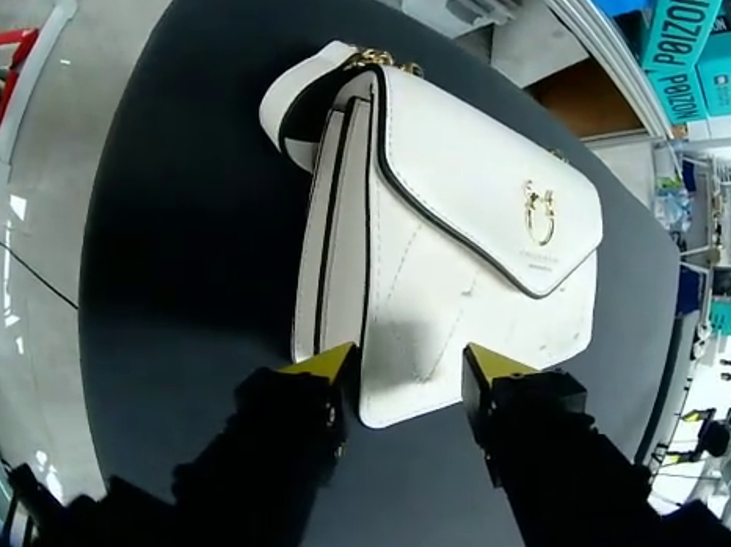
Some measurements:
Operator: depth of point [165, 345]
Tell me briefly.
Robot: Along the camera's viewing axis, point [165, 345] is 13.1 cm out.
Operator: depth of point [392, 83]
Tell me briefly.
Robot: Along the camera's viewing axis, point [392, 83] is 10.2 cm out.
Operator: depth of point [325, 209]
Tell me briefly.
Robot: Along the camera's viewing axis, point [325, 209] is 12.5 cm out.
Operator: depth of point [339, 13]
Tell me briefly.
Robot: Along the camera's viewing axis, point [339, 13] is 15.2 cm out.
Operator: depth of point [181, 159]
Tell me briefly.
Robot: Along the camera's viewing axis, point [181, 159] is 12.7 cm out.
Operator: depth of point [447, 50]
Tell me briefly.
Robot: Along the camera's viewing axis, point [447, 50] is 19.0 cm out.
